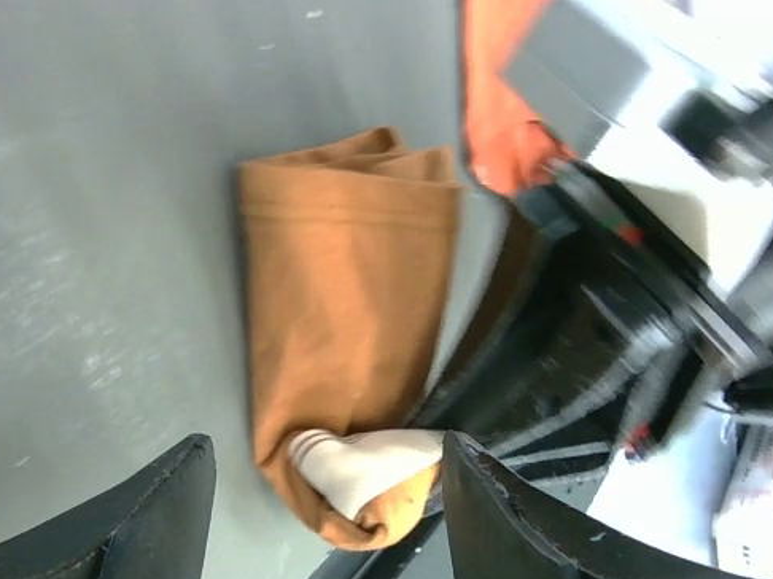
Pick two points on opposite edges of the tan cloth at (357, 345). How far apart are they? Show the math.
Real size ≈ 14.8 cm
Edges: (347, 139), (367, 547)
Size in pixels = √((367 - 347)² + (547 - 139)²) = 408 px
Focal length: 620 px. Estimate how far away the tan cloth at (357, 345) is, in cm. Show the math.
Distance from the camera = focal length × real size / size in pixels = 620 × 14.8 / 408 = 22.5 cm
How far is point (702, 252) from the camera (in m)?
0.155
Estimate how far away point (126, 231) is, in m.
0.184
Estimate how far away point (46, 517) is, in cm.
17.2
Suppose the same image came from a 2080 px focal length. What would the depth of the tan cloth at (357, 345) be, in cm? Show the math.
Distance from the camera = focal length × real size / size in pixels = 2080 × 14.8 / 408 = 75.5 cm
